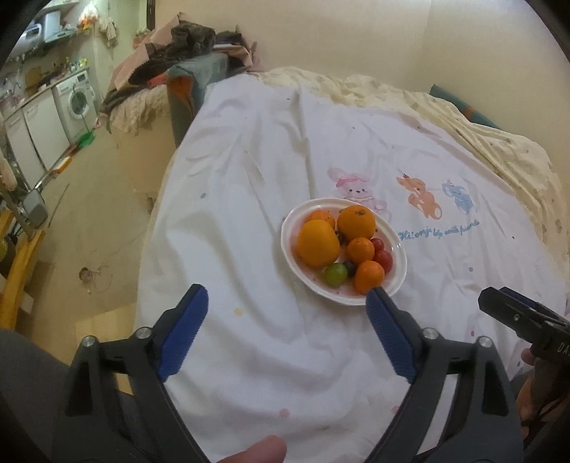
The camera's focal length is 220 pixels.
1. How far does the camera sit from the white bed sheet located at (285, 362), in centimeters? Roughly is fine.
20 cm
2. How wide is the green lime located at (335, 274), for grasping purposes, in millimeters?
30 mm
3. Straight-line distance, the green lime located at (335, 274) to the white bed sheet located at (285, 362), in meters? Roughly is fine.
0.13 m
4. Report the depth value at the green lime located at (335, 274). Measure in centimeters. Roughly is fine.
27 cm
